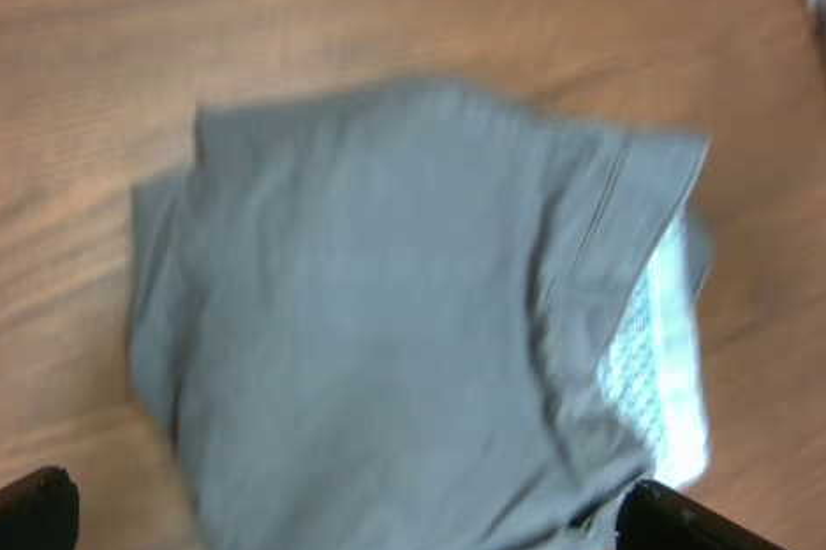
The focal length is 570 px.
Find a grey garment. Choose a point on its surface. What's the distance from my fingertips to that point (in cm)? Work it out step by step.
Where the fingertips would meet: at (347, 500), depth ≈ 9.5 cm
Grey garment: at (395, 242), depth ≈ 27.5 cm
Ahead = object depth − fingertip depth = 27.5 − 9.5 = 18.0 cm
Right of the fingertips ≈ 2.1 cm
Down from the fingertips ≈ -6.0 cm
Straight-line distance = √(ahead² + right² + down²) = √(18.0² + 2.1² + (-6.0)²) = 19.1 cm
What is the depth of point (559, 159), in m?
0.30
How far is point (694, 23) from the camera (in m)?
0.39
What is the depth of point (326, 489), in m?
0.26
